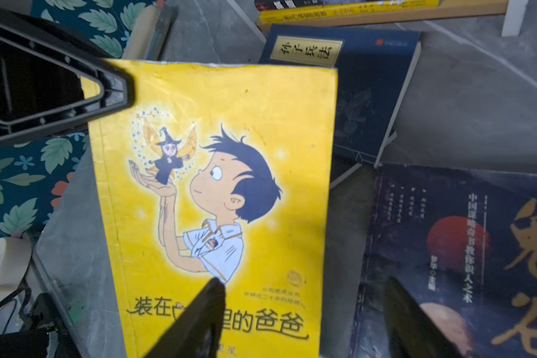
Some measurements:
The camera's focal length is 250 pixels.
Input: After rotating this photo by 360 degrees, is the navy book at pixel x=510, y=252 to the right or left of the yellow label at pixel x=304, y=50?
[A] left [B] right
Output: B
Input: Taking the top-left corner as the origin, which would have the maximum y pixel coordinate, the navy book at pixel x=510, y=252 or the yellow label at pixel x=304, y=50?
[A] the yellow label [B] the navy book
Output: B
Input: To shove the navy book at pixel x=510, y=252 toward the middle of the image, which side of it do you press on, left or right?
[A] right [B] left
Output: A
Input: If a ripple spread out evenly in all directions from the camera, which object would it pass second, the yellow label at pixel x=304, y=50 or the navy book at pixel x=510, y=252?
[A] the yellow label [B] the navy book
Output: A
